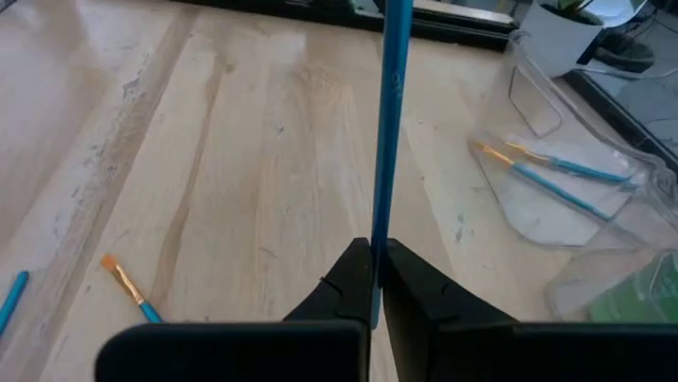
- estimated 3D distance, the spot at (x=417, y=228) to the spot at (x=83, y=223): 23.2 cm
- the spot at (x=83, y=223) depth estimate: 21.8 cm
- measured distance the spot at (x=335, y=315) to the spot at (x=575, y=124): 23.2 cm
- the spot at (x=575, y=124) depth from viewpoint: 22.0 cm
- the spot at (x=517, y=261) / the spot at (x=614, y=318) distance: 6.7 cm
